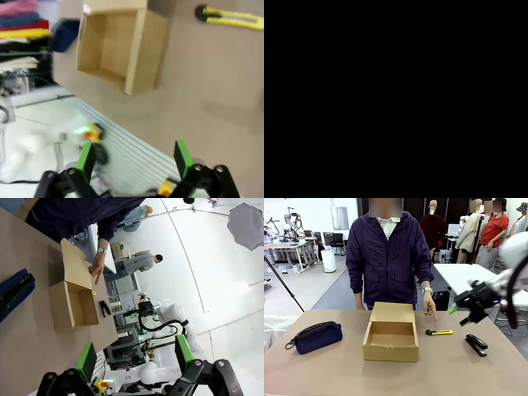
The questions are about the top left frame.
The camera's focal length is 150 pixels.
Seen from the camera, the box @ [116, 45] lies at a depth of 426 millimetres.
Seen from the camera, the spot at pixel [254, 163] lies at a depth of 223 millimetres.
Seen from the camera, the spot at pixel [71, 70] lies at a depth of 643 millimetres.
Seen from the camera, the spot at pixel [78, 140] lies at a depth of 848 millimetres.
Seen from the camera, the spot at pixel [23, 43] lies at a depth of 1278 millimetres.
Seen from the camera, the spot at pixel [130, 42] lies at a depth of 387 millimetres.
